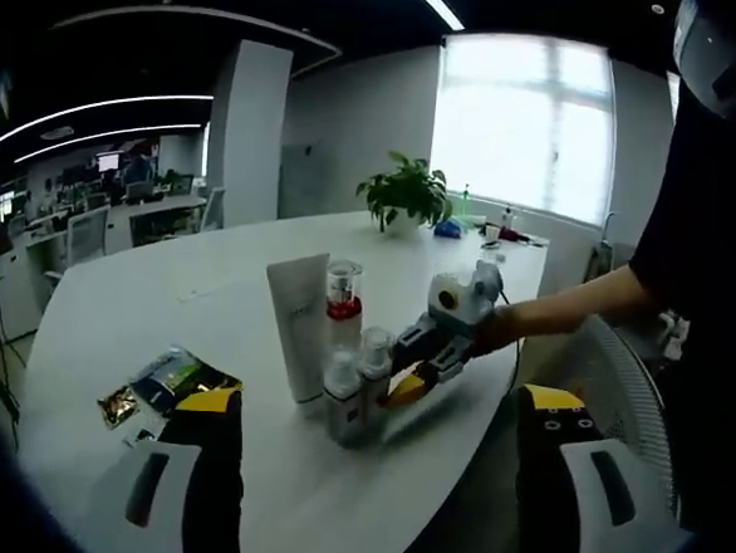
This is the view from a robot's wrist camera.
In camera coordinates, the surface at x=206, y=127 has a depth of 4.67 m.
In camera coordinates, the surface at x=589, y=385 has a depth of 0.17 m.
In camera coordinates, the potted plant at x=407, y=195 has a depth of 0.98 m.
